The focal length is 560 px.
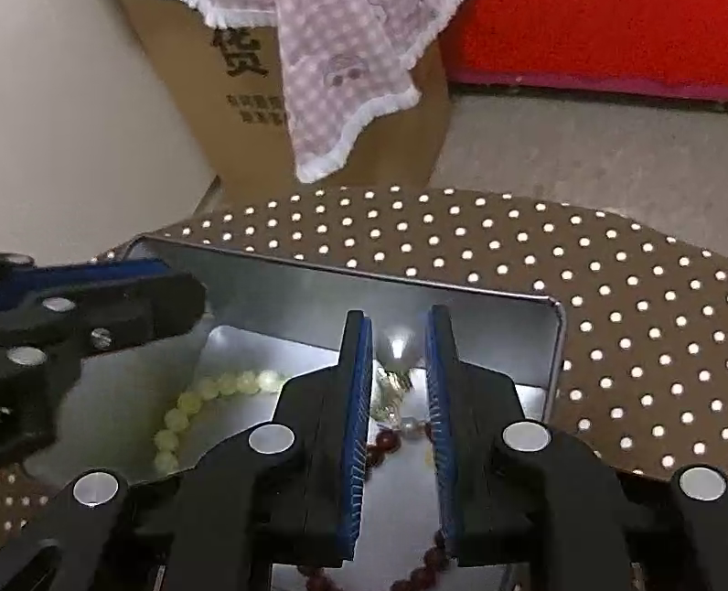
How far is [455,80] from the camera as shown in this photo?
1.257 m

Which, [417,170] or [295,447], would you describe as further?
[417,170]

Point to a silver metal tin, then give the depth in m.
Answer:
(494, 311), 0.151 m

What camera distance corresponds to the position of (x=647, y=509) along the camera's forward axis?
6.5 cm

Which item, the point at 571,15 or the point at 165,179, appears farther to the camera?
the point at 165,179

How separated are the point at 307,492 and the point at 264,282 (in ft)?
0.384

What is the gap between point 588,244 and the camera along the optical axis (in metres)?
0.219

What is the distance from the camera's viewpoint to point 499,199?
0.243 meters

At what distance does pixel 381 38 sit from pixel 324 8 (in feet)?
0.311

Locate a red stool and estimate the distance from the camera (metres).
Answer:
(622,27), 0.961 metres

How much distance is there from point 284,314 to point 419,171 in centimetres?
98.6

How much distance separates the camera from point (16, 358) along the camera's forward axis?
9.2 centimetres

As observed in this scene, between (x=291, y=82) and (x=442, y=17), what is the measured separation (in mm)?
357

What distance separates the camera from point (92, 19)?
0.814 m

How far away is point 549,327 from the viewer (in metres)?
0.147

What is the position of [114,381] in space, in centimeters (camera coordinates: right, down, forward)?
(-8.9, 3.4, 19.0)

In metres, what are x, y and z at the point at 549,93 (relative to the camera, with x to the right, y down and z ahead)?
(0.447, -0.476, 1.248)

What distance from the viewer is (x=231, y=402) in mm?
221

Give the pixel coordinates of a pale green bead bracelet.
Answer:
[183, 412]

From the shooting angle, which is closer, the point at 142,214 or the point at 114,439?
the point at 114,439
